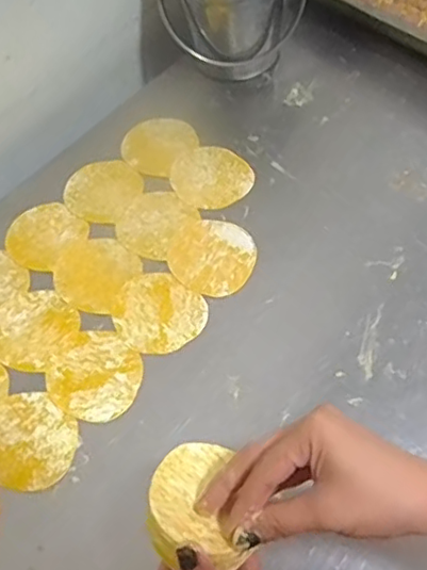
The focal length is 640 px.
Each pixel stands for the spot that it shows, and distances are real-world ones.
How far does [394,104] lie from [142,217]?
30.3 cm

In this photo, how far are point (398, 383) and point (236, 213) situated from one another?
228 millimetres

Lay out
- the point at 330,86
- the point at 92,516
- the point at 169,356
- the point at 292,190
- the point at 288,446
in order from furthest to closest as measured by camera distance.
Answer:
the point at 330,86
the point at 292,190
the point at 169,356
the point at 92,516
the point at 288,446

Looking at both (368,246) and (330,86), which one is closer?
(368,246)

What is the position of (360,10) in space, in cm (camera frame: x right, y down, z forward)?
(16.7, -31.2, 71.3)

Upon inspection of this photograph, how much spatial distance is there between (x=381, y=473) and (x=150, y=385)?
0.270 metres

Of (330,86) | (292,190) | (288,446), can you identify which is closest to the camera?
(288,446)

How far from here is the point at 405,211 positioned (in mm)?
621

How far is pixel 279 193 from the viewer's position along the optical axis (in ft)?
2.129

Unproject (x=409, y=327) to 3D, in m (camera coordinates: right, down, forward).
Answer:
(0.174, 0.038, 0.563)

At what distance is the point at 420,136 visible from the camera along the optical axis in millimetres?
666

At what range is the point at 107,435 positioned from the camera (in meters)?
0.547

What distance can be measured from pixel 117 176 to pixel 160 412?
0.880 ft

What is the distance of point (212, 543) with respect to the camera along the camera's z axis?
37.0 cm

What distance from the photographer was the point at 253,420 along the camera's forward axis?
53.6 centimetres

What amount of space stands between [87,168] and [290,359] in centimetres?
30.6

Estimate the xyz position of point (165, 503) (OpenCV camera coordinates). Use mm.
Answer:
(-28, 131, 391)

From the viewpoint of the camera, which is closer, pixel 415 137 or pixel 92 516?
pixel 92 516

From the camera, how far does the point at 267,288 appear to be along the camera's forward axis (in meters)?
0.598

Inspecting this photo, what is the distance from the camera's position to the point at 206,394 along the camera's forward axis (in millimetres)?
554

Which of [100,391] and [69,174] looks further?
[69,174]

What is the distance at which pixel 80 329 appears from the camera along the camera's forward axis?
59.6 cm

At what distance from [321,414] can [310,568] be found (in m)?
0.185
